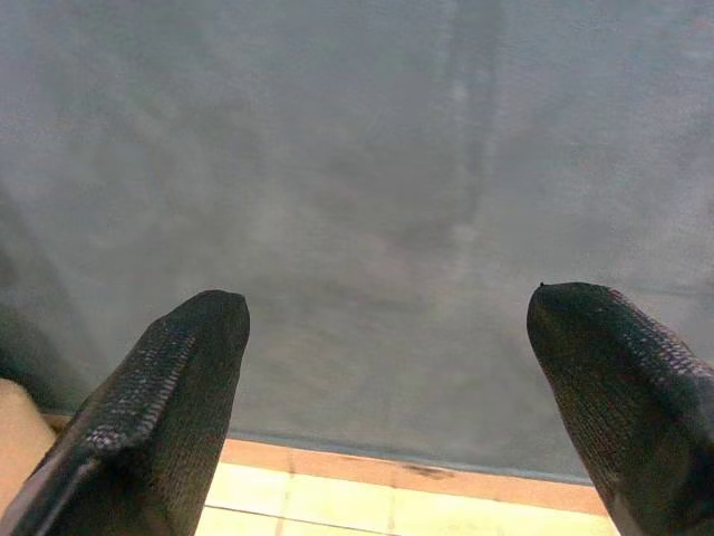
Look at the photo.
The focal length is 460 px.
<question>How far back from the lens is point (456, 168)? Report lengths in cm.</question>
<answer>41.5 cm</answer>
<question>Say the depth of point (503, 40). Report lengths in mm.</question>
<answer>348 mm</answer>
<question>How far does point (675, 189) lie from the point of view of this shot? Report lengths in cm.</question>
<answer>40.6 cm</answer>
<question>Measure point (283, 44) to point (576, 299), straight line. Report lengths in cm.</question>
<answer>35.3 cm</answer>
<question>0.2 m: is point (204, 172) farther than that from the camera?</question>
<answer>yep</answer>
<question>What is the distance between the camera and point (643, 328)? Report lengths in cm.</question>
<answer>7.1 cm</answer>
